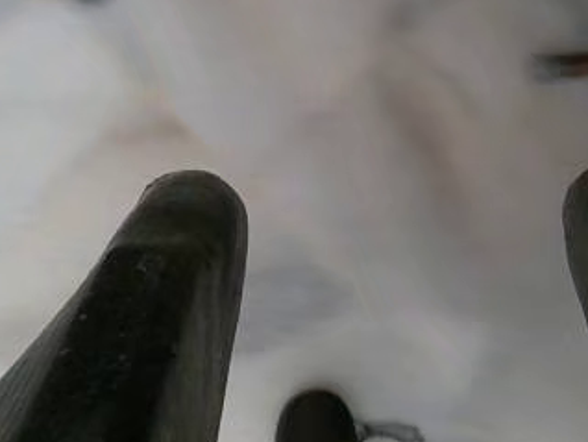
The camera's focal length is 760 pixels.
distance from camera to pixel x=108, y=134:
70.0 centimetres
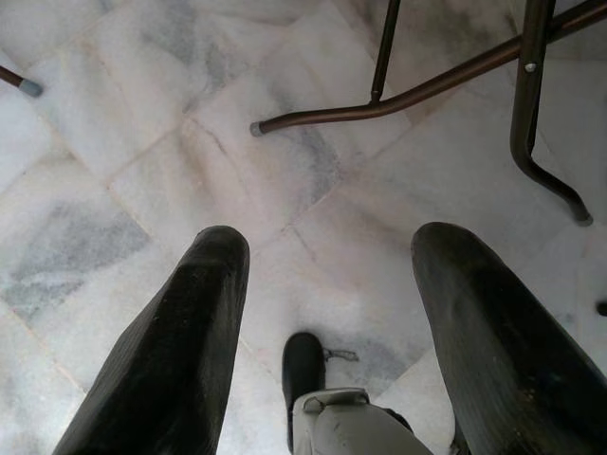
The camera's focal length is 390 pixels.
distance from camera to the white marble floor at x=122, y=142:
70.3 centimetres
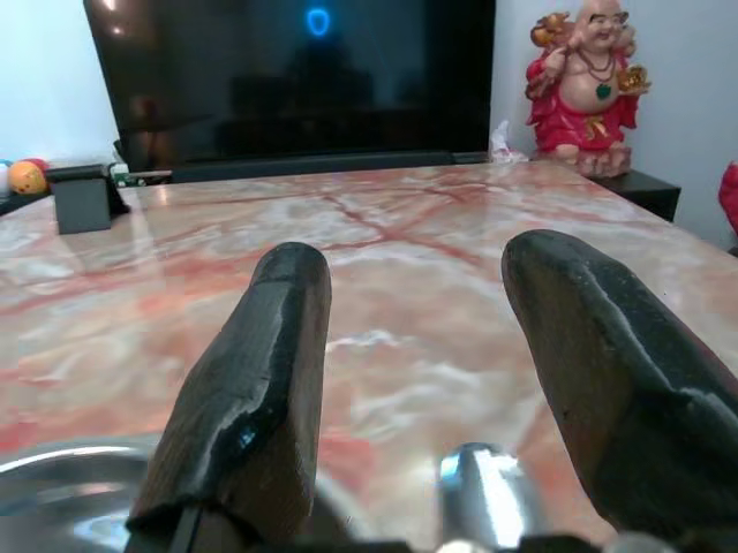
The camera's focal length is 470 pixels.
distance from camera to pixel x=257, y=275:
8.7 centimetres
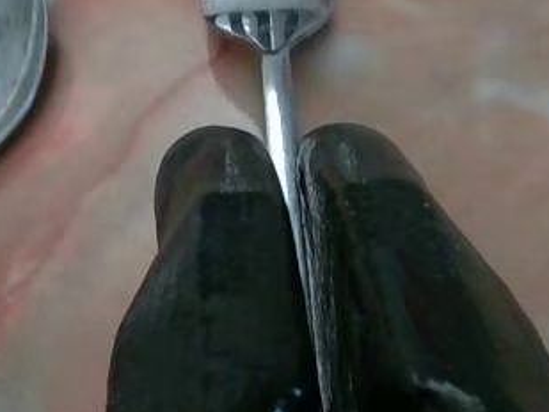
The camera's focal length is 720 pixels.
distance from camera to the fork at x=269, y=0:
12.7 centimetres
